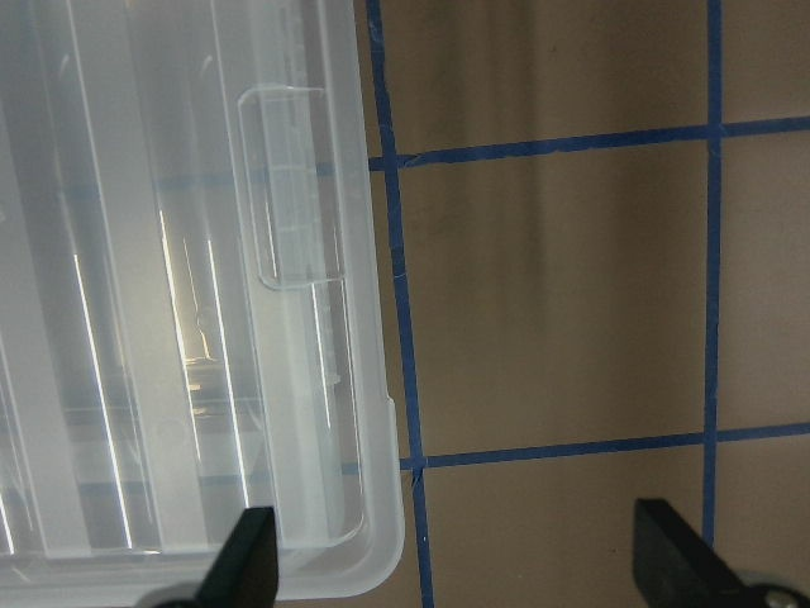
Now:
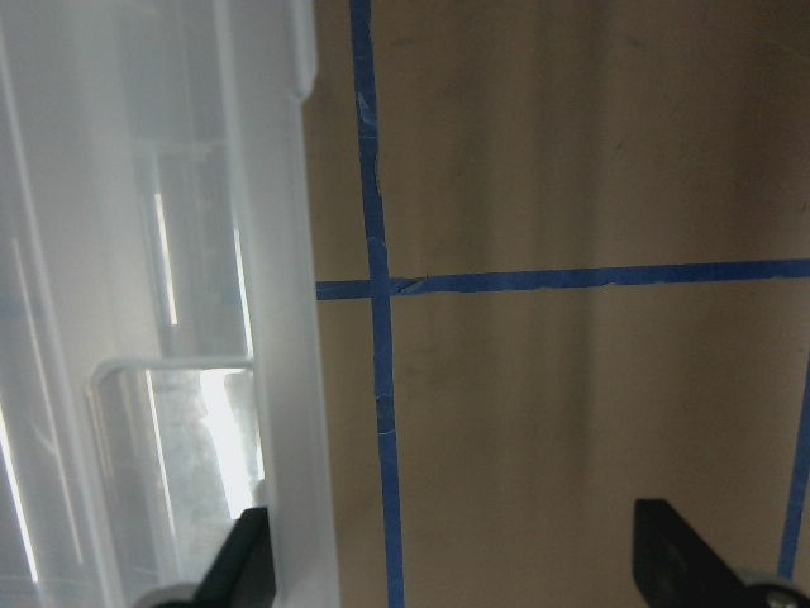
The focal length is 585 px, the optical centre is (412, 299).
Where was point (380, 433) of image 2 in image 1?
[395, 276]
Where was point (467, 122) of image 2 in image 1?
[446, 37]
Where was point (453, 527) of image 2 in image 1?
[453, 350]
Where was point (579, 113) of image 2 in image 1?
[523, 27]
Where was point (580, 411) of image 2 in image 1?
[541, 251]
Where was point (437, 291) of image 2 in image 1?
[431, 163]
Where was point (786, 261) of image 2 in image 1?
[681, 128]
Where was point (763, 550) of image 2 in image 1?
[691, 360]
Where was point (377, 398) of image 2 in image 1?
[391, 248]
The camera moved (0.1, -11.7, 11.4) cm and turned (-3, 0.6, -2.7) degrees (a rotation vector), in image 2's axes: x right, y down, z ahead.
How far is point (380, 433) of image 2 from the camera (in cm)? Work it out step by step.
Same point in image 1: (395, 276)
Lens distortion: small
With the camera's turn undone = (395, 276) rotated by (3, -0.6, 2.7) degrees = (391, 244)
Parallax in y = 244 - 433 = -189 px
Pixels from centre = 244 - 299 = -55 px
Depth = (focal length * move down - pixels from centre * move ahead) / parallax = (585 * (-11.7) - (-55) * 11.4) / (-189) = (-6844.5 - (-627)) / (-189) = -6217.5 / (-189) = 32.9 cm
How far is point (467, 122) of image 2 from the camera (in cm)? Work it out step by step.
Same point in image 1: (446, 37)
Lens distortion: small
With the camera's turn undone = (446, 37) rotated by (3, -0.6, 2.7) degrees = (454, 1)
Parallax in y = 1 - 122 = -121 px
Pixels from centre = 1 - 299 = -298 px
Depth = (focal length * move down - pixels from centre * move ahead) / parallax = (585 * (-11.7) - (-298) * 11.4) / (-121) = (-6844.5 - (-3397.2)) / (-121) = -3447.3 / (-121) = 28.5 cm
